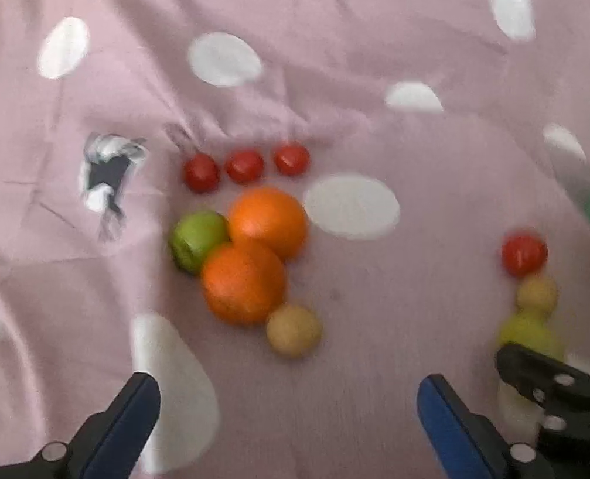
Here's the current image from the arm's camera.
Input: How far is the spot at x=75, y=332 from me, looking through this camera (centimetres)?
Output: 17.3
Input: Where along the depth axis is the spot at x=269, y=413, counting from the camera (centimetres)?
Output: 14.2
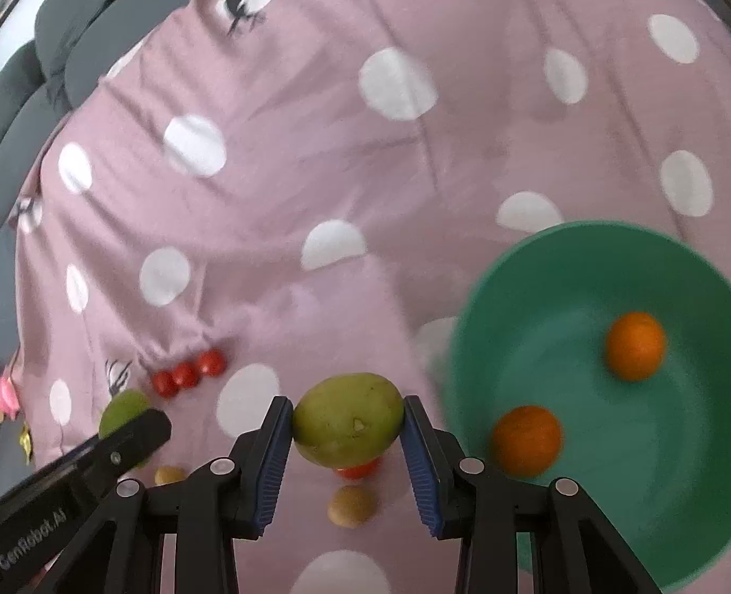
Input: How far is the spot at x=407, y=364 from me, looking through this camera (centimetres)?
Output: 20.3
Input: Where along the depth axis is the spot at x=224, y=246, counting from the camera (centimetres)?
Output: 33.6
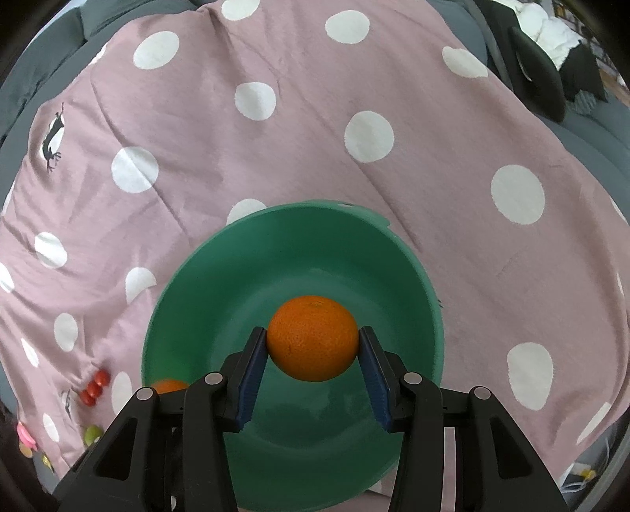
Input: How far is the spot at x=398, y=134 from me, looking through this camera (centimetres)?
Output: 24.2
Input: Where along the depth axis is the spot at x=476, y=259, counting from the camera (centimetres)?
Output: 20.6
